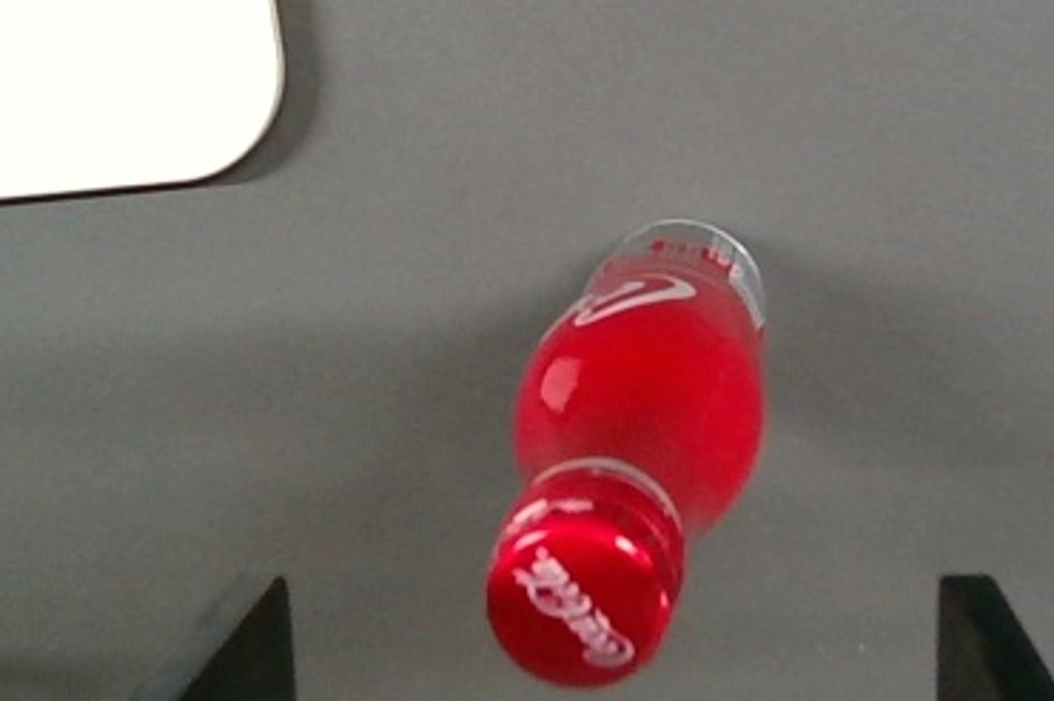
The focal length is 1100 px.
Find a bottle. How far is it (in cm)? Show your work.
Location: (642, 391)
Endpoints: (517, 435), (748, 472)
Size in the image = √((748 - 517)² + (472 - 435)²) = 234 px
Actual size ≈ 4.5 cm
Distance = focal length · actual size / size in the image = 1100 · 4.5 / 234 = 21.2 cm
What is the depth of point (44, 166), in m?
0.334
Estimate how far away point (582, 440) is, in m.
0.187
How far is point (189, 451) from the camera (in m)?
0.349
